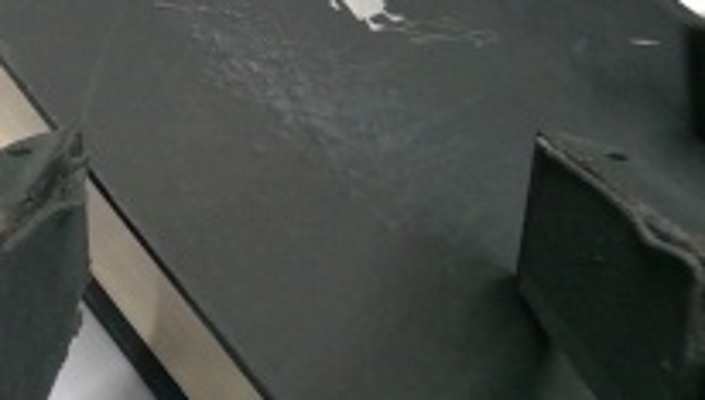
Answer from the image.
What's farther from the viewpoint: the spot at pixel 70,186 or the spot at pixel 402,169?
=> The spot at pixel 402,169
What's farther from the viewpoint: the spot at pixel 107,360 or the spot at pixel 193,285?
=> The spot at pixel 107,360
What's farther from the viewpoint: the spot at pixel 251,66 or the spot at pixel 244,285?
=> The spot at pixel 251,66
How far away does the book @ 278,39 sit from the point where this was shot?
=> 11.8 cm
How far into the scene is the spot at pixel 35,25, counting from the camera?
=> 10.0 cm
